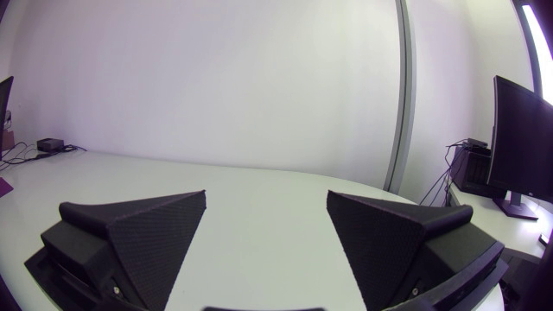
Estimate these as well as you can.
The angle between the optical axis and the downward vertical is 76°.
